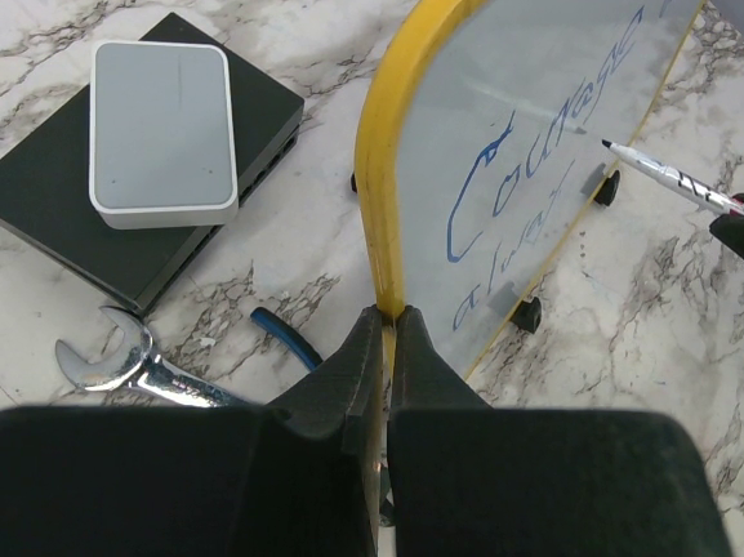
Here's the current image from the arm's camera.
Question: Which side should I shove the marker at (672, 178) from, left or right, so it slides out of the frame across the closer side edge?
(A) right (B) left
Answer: B

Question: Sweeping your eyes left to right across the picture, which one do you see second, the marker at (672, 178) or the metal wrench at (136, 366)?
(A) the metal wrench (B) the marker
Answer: B

